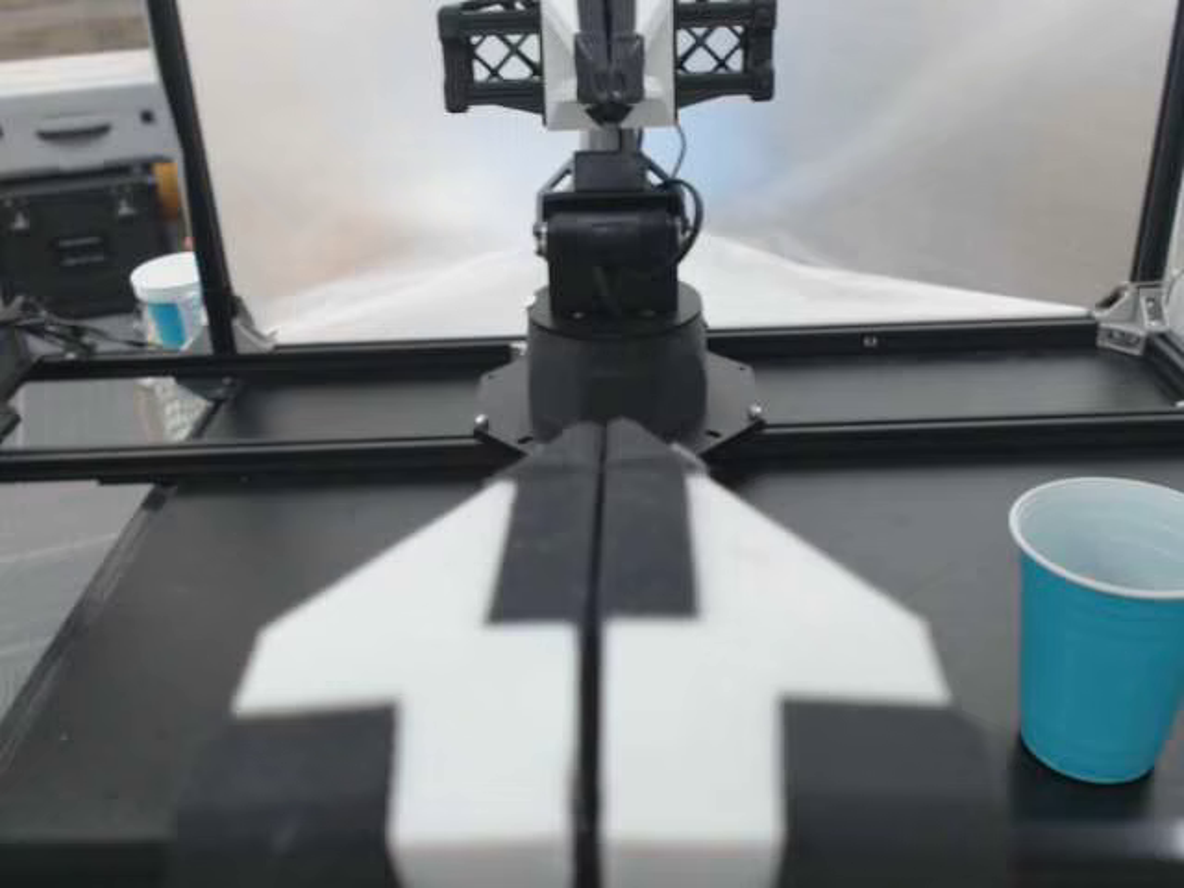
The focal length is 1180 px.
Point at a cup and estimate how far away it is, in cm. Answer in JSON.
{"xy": [1101, 631], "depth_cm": 50.1}
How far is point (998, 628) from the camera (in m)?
0.649
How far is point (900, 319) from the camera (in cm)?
102.0
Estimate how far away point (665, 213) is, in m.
0.733
